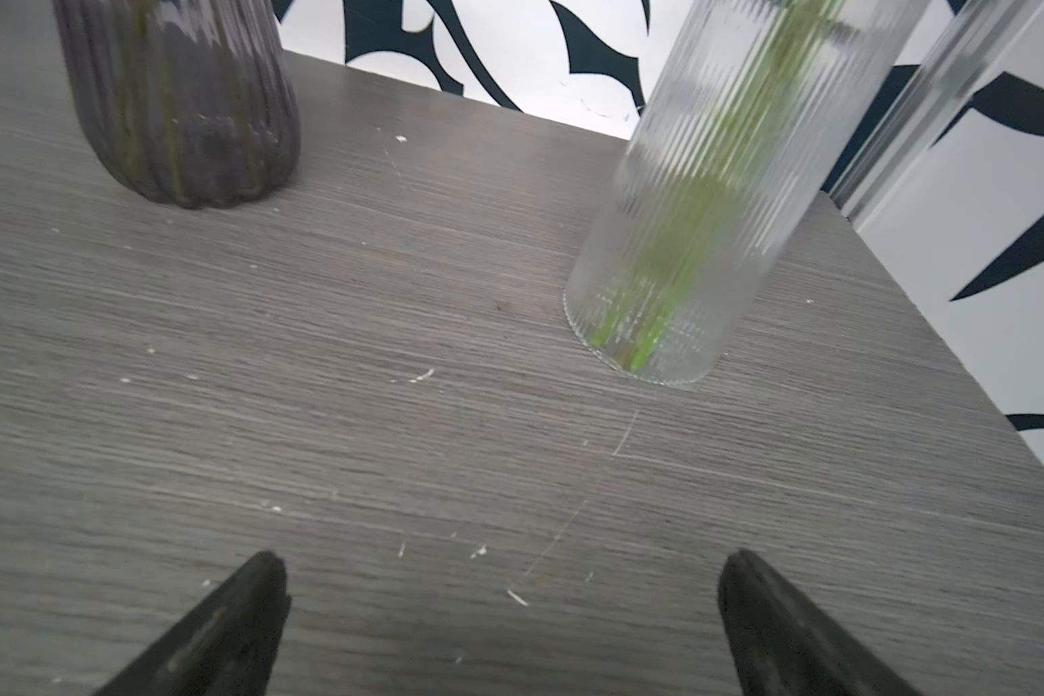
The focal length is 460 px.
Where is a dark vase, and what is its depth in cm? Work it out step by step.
Position in the image: (186, 106)
Opposite edges: (66, 67), (275, 21)
Apparent size = √((275 − 66)² + (67 − 21)²) = 214 px
True size ≈ 9.3 cm
Distance = focal length × true size / apparent size = 460 × 9.3 / 214 = 20.0 cm
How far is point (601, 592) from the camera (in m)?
0.154
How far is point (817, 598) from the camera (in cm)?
16.8
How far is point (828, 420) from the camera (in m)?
0.236
